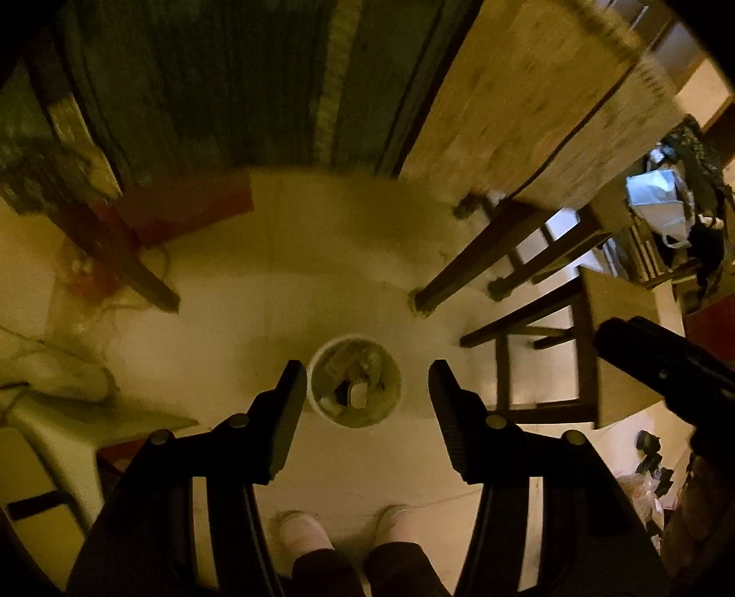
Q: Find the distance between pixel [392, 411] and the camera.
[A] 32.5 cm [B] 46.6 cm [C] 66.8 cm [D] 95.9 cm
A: [B]
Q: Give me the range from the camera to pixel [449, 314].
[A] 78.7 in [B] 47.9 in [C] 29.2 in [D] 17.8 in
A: [C]
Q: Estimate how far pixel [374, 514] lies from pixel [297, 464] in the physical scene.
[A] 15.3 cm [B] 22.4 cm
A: [B]
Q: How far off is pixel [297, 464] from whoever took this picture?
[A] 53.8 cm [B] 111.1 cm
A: [A]
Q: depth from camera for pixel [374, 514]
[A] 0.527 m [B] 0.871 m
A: [A]
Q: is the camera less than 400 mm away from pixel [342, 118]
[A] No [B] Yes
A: [B]
